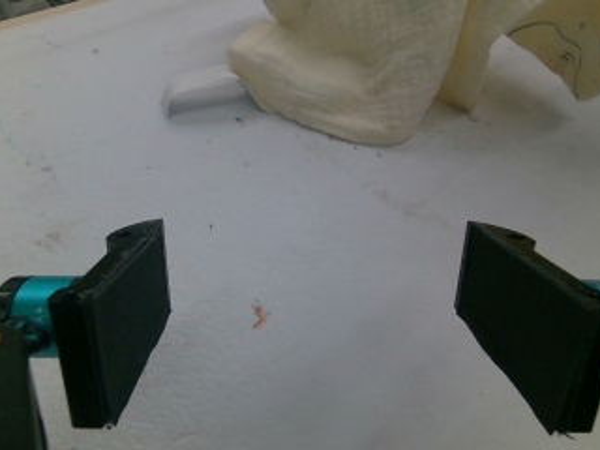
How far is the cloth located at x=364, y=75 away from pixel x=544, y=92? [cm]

~14.6 cm

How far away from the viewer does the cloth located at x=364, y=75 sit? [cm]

~24.0 cm

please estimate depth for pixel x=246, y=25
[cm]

~36.1 cm

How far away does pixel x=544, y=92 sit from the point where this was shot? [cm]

~29.6 cm

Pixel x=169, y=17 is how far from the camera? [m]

~0.363 m

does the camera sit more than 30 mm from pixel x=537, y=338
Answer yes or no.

yes

